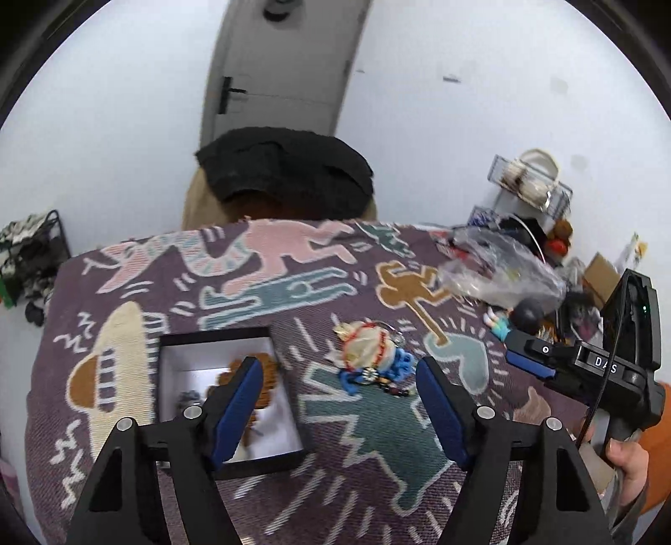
Please determine how far apart point (439, 223) and point (221, 437) are.
A) 246.5 centimeters
B) 115.2 centimeters
B) 115.2 centimeters
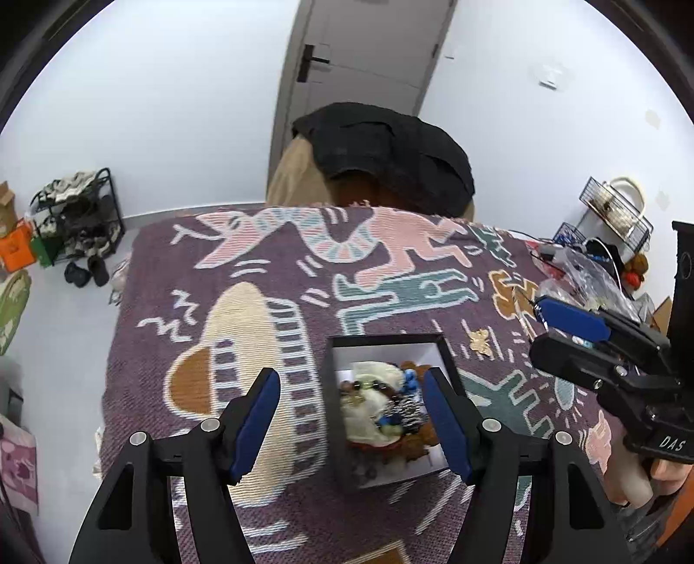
Please determine how far apart point (320, 420) and point (212, 161) are.
A) 388.7 centimeters
B) 158.9 centimeters
C) 248.6 centimeters
D) 607.8 centimeters
B) 158.9 centimeters
